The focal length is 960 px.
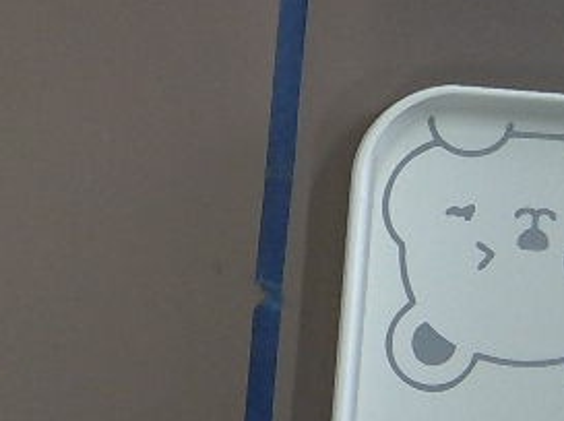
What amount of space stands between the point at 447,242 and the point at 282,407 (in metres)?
0.084

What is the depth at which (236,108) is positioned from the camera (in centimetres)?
33.9

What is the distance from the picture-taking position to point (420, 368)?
36.4 cm

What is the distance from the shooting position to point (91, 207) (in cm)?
33.1

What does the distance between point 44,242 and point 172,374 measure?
0.215 ft

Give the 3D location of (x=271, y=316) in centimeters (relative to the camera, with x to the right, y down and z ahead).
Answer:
(-0.4, 3.8, 35.1)

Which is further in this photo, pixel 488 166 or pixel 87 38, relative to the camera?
pixel 488 166

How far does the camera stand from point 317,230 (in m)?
0.351

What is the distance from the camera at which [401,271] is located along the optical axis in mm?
358

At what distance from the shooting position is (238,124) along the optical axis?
0.340 meters

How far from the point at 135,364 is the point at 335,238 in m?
0.084

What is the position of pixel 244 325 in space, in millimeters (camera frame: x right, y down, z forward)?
(-14, 41, 349)

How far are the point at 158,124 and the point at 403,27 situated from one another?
0.310ft

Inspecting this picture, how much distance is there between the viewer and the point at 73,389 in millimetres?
337

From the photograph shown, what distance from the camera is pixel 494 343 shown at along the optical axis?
369mm

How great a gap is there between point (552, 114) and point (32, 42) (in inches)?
7.38

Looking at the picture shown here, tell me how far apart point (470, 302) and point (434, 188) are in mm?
44

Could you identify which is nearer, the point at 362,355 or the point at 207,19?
the point at 207,19

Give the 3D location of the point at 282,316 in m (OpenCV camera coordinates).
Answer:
(0.000, 0.038, 0.351)

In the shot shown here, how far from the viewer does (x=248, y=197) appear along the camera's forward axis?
1.127ft
